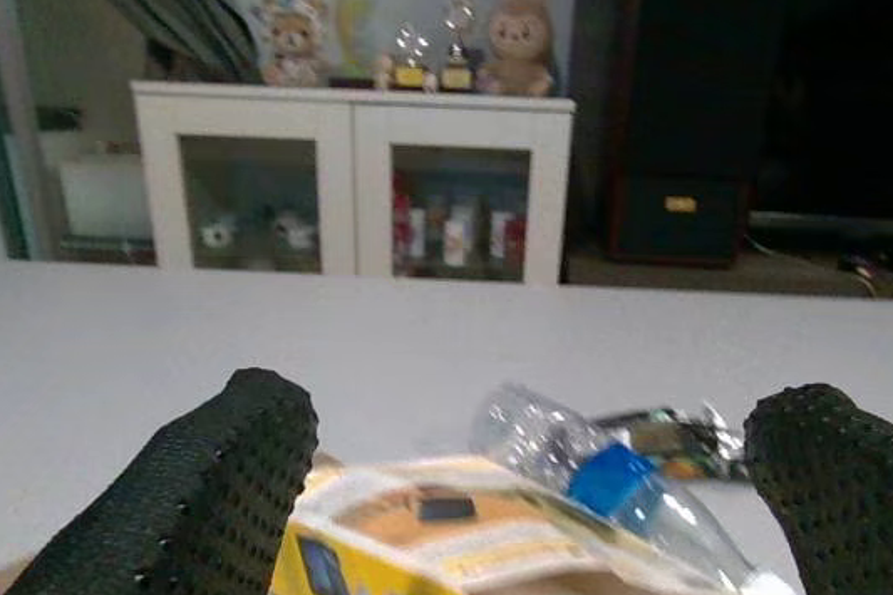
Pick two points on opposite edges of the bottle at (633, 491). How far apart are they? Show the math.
Actual size ≈ 12.6 cm
Endpoints: (482, 408), (738, 549)
Size in pixels = √((738 − 482)² + (549 − 408)²) = 292 px
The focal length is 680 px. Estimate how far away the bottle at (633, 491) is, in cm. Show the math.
Depth = focal length × actual size ÷ size in pixels = 680 × 12.6 ÷ 292 = 29.3 cm
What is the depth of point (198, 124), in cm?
108.0
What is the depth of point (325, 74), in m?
1.285
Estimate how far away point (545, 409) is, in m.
0.319
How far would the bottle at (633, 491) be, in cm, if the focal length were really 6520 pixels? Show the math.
Depth = focal length × actual size ÷ size in pixels = 6520 × 12.6 ÷ 292 = 281.3 cm
